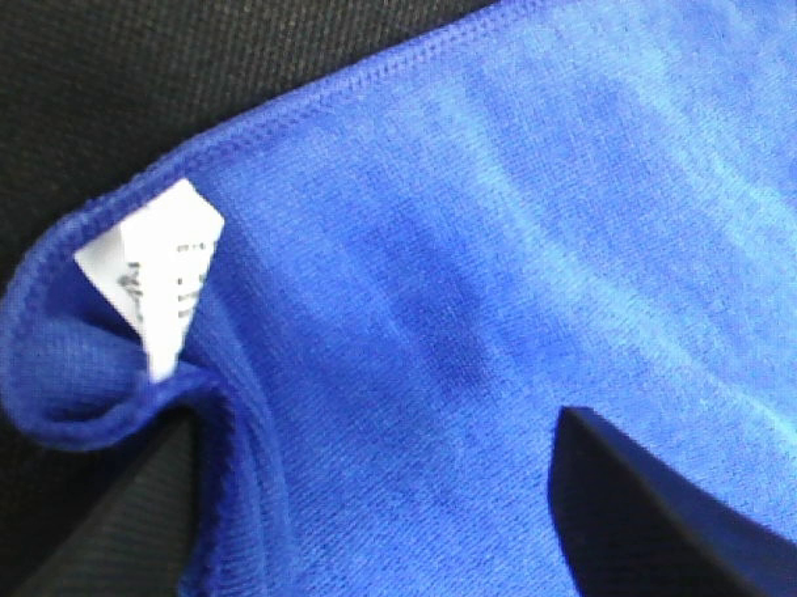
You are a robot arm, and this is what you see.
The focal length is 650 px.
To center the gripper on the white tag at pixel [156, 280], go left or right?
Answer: left
